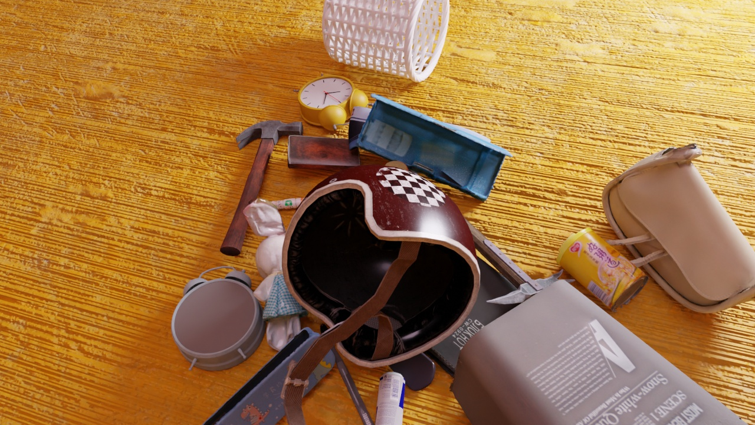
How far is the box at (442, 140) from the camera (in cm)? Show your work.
Endpoints: (366, 118), (497, 175)
Actual span ≈ 22.0 cm
Span in pixels = √((497 - 366)² + (175 - 118)²) = 143 px
Focal length ≈ 540 px
Distance = focal length · actual span / span in pixels = 540 · 22.0 / 143 = 83.1 cm
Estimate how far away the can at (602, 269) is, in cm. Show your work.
Endpoints: (567, 238), (635, 296)
Actual span ≈ 12.2 cm
Span in pixels = √((635 - 567)² + (296 - 238)²) = 89 px
Distance = focal length · actual span / span in pixels = 540 · 12.2 / 89 = 74.0 cm
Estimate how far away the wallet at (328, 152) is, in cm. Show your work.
Endpoints: (287, 151), (359, 155)
Actual span ≈ 12.5 cm
Span in pixels = √((359 - 287)² + (155 - 151)²) = 72 px
Distance = focal length · actual span / span in pixels = 540 · 12.5 / 72 = 93.8 cm
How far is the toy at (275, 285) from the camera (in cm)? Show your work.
Endpoints: (254, 201), (289, 341)
Actual span ≈ 20.5 cm
Span in pixels = √((289 - 254)² + (341 - 201)²) = 144 px
Distance = focal length · actual span / span in pixels = 540 · 20.5 / 144 = 76.9 cm
